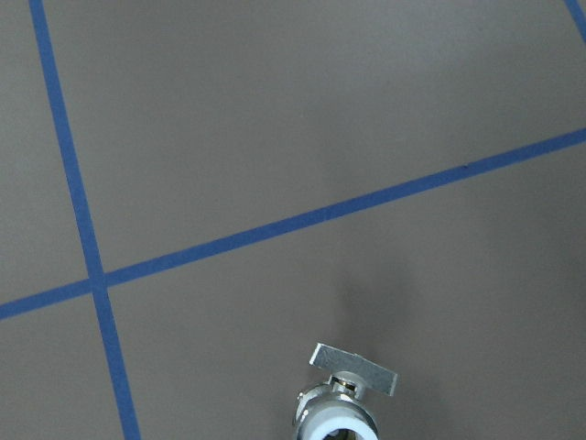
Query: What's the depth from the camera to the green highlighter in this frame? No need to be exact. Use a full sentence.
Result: I can't spot any green highlighter.
